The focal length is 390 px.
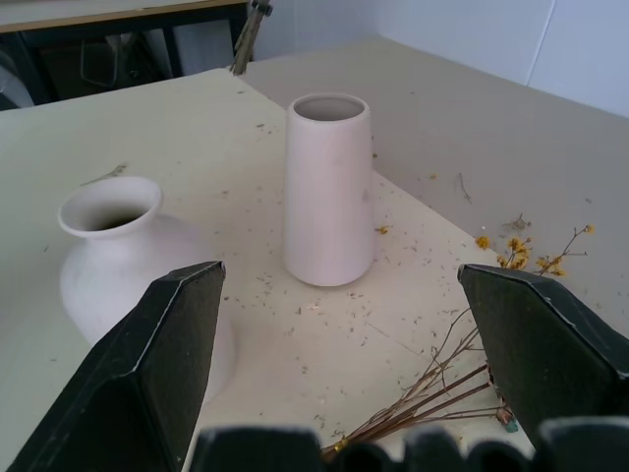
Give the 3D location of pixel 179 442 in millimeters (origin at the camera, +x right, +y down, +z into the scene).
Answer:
(-23, 37, 68)

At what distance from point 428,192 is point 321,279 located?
0.642 feet

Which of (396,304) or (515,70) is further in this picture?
(515,70)

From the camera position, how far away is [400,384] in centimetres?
26.6

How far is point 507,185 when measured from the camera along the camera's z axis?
1.490 ft

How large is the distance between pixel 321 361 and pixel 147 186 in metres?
0.168

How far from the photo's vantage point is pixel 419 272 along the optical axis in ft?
1.138

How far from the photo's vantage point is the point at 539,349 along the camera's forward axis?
73 millimetres

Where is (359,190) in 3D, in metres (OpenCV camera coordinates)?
(0.035, -0.032, 0.281)

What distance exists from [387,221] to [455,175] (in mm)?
134

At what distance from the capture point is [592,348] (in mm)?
61

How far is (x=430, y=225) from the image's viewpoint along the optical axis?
396 mm

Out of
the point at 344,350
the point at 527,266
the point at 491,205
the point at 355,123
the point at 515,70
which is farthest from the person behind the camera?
the point at 515,70

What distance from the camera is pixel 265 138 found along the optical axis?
542 millimetres

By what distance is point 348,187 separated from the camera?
0.274 meters

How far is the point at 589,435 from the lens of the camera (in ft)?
0.158

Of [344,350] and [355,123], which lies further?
[344,350]

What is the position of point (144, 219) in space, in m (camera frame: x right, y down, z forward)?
(-0.076, -0.007, 0.178)

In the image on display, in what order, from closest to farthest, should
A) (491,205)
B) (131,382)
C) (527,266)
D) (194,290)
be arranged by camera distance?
(131,382)
(194,290)
(527,266)
(491,205)

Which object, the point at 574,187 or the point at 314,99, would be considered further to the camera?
the point at 574,187

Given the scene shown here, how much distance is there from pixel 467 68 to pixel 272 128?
0.455 m

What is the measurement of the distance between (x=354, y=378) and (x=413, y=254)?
0.141m

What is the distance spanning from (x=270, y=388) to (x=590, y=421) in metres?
0.227
